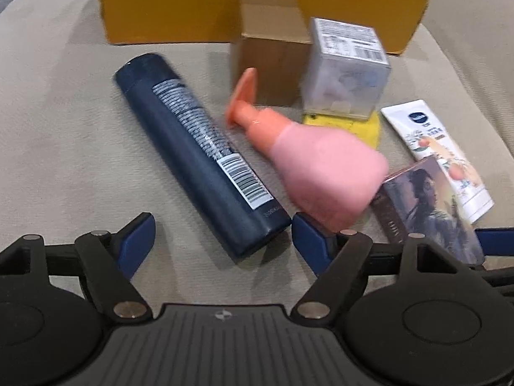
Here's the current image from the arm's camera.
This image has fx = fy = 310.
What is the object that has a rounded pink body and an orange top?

It is a pump bottle.

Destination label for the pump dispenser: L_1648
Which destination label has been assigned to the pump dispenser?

The destination label assigned to the pump dispenser is L_1648.

Estimate the dark blue bottle @ column 196, row 154's real width, not how big it looks in the image. (in millimetres) No need to be exact. Digits only.

33

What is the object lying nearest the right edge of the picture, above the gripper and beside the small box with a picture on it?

It is a white squeeze tube with orange fruit-like decoration.

What's the as-the-crow-flies distance from the pink pump bottle @ column 318, row 162 to the dark blue bottle @ column 196, row 154, in millimetres? No need to be exact. Digits only.

59

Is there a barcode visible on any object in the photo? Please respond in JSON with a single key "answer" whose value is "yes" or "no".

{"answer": "yes"}

